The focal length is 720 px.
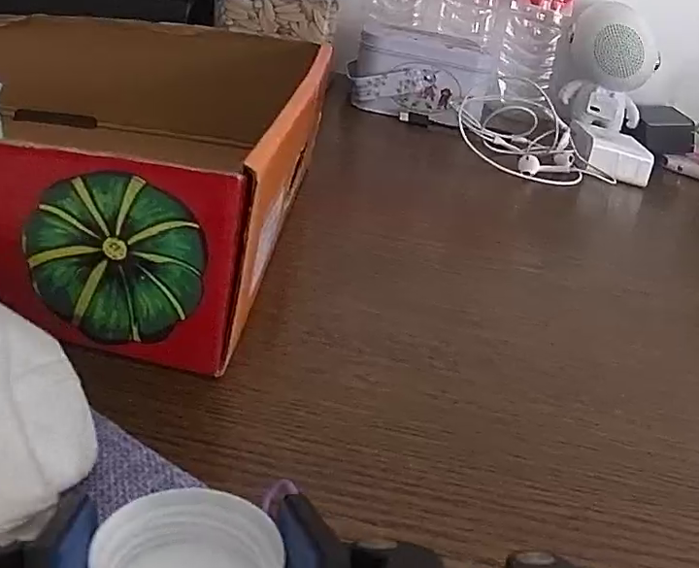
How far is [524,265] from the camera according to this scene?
1.170 feet

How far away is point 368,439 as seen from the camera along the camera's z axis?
220 millimetres

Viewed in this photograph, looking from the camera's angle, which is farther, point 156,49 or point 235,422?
point 156,49

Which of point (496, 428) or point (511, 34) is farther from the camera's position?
point (511, 34)

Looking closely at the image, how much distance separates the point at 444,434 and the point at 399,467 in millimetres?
25

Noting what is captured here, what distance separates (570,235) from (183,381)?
26.7 cm

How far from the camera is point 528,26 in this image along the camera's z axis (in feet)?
1.962

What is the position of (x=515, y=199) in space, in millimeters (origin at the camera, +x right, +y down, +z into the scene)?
(104, -53, 442)

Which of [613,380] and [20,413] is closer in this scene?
[20,413]

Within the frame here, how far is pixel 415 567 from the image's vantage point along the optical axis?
0.294 ft

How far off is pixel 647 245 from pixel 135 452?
35.1 cm

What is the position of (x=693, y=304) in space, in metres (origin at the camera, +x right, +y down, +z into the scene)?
(0.191, 0.007, 0.366)

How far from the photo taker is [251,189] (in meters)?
0.200

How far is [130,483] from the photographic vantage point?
0.580ft

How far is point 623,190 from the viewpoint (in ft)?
1.706

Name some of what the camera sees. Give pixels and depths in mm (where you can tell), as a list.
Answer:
- woven purple pouch (148, 485)
- small white round speaker (611, 53): 586 mm
- counter (526, 340): 293 mm

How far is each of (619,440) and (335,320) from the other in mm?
116

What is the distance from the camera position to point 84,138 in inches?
15.80
